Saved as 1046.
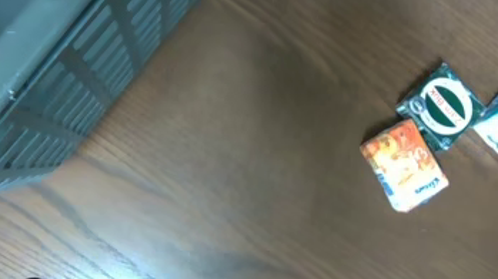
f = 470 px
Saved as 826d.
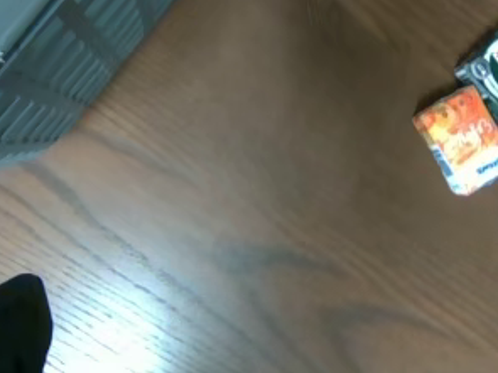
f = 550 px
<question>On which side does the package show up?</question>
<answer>Right</answer>
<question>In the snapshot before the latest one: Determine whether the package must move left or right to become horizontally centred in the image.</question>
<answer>Left</answer>
